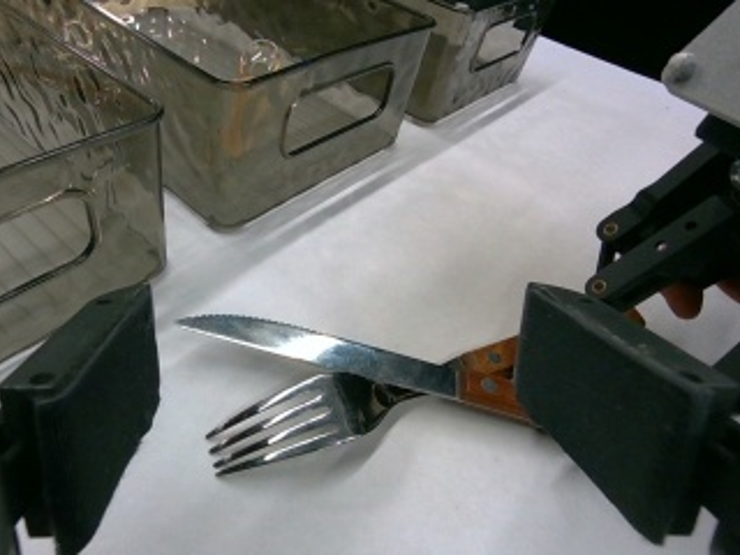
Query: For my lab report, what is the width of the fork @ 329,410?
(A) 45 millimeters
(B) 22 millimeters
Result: (B) 22 millimeters
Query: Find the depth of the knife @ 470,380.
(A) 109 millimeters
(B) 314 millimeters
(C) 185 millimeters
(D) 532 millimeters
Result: (C) 185 millimeters
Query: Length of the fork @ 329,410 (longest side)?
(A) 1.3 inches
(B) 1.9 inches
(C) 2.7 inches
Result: (C) 2.7 inches
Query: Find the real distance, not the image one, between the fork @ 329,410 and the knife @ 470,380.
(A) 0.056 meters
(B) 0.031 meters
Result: (A) 0.056 meters
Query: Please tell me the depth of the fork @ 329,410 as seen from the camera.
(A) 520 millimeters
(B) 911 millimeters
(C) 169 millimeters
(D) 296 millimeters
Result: (C) 169 millimeters
